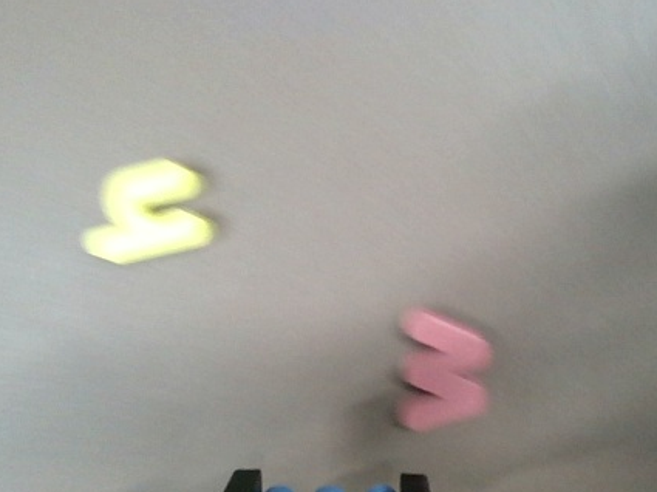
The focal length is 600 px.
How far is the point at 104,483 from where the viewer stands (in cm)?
20.1

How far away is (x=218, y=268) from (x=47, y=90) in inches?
2.90

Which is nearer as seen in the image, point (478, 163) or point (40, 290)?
point (478, 163)

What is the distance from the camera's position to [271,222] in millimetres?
184

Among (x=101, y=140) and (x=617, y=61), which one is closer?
(x=617, y=61)

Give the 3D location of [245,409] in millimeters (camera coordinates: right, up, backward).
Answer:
(-27, -53, -191)

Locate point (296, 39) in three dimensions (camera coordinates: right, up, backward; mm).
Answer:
(-9, 59, -178)

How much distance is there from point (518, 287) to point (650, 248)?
0.129 ft

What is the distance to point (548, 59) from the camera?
0.553 ft

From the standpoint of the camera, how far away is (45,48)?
7.41 inches

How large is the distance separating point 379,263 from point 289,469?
0.074 metres

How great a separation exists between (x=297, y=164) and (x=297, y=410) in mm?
77

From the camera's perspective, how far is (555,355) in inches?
6.92

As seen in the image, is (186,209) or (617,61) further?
(186,209)

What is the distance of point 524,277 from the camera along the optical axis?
0.175 metres

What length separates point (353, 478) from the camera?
0.188 metres

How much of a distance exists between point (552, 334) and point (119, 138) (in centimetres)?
14.4

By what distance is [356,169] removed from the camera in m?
0.179

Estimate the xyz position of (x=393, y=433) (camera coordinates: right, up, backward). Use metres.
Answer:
(0.021, -0.060, -0.185)

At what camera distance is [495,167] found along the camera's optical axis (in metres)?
0.173

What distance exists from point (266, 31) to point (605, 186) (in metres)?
0.107
